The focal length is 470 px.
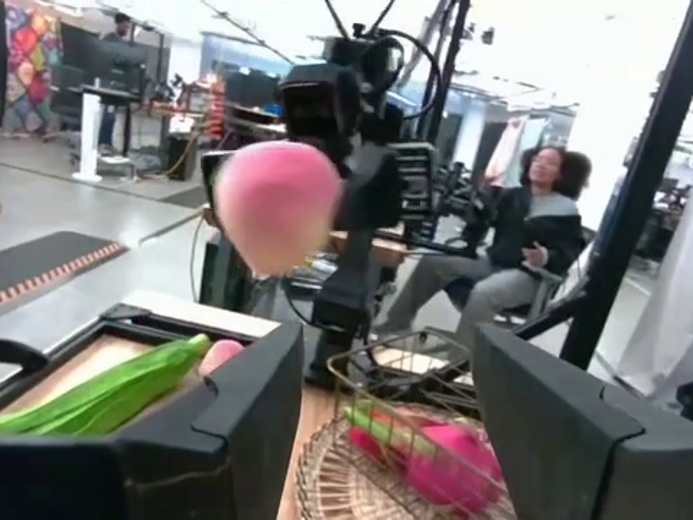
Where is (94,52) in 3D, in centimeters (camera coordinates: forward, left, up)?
(524.7, 282.0, 232.0)

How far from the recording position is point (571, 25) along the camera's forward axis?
15.691 ft

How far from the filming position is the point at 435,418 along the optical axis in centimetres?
69.5

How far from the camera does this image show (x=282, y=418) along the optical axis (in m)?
0.083

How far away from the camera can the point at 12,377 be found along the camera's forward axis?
23.07 inches

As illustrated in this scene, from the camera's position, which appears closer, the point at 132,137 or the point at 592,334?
the point at 592,334

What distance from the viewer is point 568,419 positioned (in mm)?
66

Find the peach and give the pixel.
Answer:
[275,202]

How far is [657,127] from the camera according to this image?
59.6cm

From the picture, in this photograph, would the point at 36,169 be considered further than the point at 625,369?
Yes

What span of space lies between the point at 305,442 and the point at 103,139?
5925 mm

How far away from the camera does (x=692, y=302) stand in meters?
2.592

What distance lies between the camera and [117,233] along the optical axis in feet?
12.487

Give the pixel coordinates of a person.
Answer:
(540,217)

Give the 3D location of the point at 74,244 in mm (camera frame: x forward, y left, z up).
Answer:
(3393, 1969, 109)

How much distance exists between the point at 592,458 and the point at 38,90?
684.1cm

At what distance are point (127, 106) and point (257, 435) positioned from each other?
6174 millimetres

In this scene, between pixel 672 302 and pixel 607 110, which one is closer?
pixel 672 302

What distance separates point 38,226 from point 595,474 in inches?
168.38
